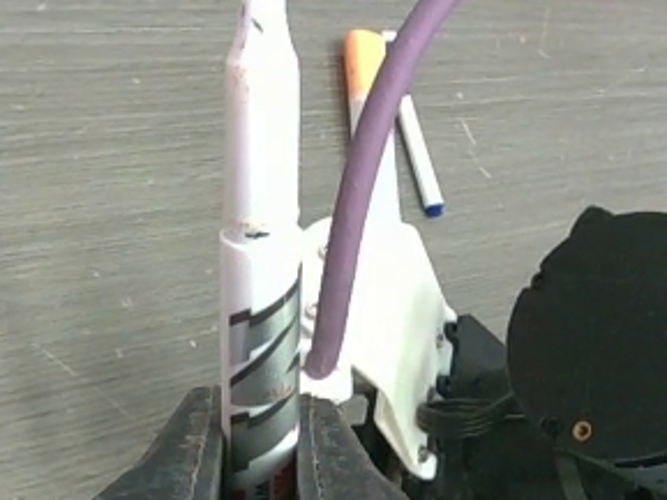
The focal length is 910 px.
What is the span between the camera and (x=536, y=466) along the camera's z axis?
0.266 meters

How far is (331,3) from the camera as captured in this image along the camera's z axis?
521mm

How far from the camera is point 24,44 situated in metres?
0.401

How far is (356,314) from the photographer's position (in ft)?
0.794

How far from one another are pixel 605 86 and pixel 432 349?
407 mm

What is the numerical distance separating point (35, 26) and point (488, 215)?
0.263 meters

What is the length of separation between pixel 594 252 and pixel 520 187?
0.347m

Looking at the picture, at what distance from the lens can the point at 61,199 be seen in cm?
38.0

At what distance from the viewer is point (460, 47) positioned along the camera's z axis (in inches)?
22.36

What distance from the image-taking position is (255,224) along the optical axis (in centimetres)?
10.4

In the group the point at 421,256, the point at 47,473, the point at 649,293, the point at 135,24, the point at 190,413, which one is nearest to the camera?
the point at 190,413

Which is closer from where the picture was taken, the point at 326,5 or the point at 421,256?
the point at 421,256

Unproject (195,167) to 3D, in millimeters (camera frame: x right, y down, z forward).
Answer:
(-65, -39, 425)

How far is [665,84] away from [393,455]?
1.636ft

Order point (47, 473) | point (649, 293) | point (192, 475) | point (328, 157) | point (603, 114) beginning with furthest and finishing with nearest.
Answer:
point (603, 114) → point (328, 157) → point (47, 473) → point (649, 293) → point (192, 475)

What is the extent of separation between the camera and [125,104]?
1.371ft

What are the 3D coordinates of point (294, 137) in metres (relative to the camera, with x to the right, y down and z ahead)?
(-0.005, -0.013, 0.103)

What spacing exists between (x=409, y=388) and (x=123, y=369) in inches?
5.74

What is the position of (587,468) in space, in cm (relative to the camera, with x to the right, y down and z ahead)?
(7.1, 6.2, 25.5)

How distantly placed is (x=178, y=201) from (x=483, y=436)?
19.5 centimetres

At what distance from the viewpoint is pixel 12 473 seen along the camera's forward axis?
0.324 m

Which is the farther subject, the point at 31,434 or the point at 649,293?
the point at 31,434

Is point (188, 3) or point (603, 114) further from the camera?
point (603, 114)
